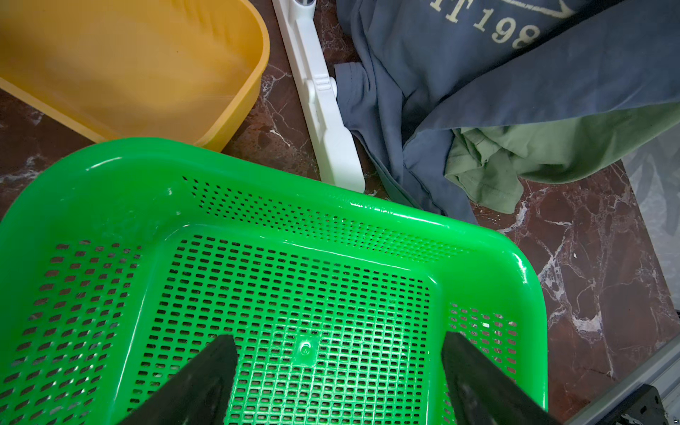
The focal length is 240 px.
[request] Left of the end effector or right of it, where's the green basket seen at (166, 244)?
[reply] left
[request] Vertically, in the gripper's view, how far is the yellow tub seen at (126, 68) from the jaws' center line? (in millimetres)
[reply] up: 100 millimetres
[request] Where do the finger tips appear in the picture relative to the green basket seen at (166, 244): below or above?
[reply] below
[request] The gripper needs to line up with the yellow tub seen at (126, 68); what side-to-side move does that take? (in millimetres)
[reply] left: 207 millimetres
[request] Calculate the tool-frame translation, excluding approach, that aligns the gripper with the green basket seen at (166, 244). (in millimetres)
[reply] left: 156 millimetres, then down: 35 millimetres
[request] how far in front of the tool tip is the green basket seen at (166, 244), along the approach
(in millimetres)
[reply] about 119 millimetres
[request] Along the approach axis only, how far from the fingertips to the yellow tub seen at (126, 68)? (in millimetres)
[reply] about 203 millimetres
